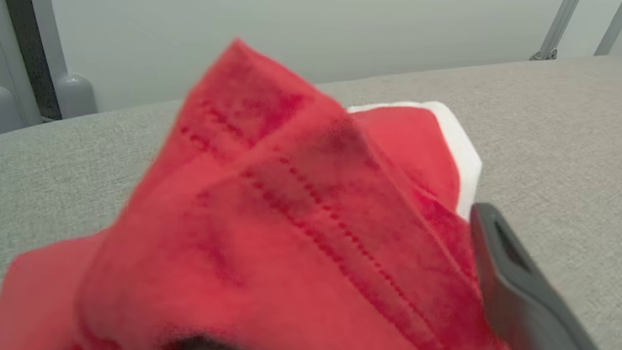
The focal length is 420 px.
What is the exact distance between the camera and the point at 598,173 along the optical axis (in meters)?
0.278

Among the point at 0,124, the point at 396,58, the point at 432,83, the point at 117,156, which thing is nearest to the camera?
the point at 117,156

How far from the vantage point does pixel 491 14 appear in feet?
2.829

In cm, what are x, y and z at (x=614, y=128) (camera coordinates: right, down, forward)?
(28.3, -4.6, 34.1)

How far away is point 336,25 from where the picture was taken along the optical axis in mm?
704

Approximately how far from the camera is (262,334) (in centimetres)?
7.4

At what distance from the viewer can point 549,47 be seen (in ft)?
3.396

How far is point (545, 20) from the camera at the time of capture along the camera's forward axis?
3.129 ft

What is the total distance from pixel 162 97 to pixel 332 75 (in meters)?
0.287

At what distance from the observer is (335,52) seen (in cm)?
74.0

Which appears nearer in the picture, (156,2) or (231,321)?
(231,321)

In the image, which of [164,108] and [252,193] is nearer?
[252,193]

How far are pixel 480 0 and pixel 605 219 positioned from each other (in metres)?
0.717

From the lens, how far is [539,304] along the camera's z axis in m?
0.066

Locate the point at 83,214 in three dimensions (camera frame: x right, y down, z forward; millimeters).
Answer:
(-113, 20, 230)

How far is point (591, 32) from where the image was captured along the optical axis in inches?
36.96

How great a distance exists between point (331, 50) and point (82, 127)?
498 mm

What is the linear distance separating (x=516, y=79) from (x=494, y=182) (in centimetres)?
22.8

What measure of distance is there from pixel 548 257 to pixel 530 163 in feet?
0.306

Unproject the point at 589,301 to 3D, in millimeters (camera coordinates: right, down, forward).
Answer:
(144, 66, 189)

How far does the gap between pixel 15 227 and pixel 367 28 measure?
635 mm

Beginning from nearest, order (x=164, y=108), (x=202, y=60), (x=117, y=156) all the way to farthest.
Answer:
(x=117, y=156)
(x=164, y=108)
(x=202, y=60)

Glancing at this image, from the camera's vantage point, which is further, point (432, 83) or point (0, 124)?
point (0, 124)
